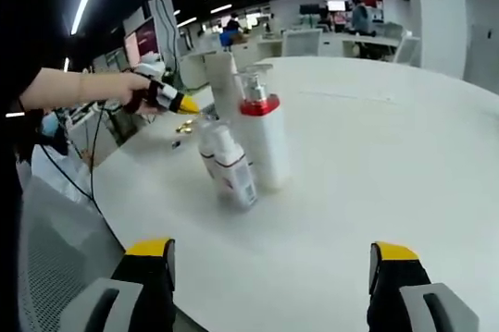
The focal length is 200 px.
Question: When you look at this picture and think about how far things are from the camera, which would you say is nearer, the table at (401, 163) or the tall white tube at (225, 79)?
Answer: The tall white tube.

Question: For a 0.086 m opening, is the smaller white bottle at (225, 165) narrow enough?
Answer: Yep.

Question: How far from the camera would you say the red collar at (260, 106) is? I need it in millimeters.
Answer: 199 mm.

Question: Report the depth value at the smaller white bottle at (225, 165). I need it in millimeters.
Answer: 204 mm.

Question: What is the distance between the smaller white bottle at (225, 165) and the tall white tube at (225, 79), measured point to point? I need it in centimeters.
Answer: 9.6 cm.

